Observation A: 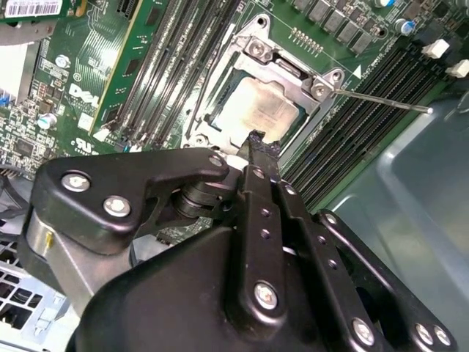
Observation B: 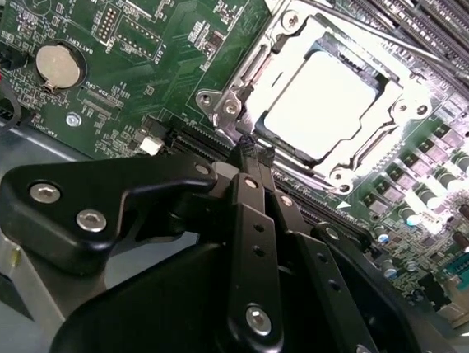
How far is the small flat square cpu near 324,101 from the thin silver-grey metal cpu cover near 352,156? Approximately 3.8 cm
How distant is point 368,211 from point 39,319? Approximately 18.1 cm
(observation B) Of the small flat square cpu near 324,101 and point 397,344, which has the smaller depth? Point 397,344
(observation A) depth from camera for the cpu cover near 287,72 Approximately 17.3 cm
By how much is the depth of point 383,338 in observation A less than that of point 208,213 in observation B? 4.3 cm
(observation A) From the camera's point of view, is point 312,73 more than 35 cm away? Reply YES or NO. NO
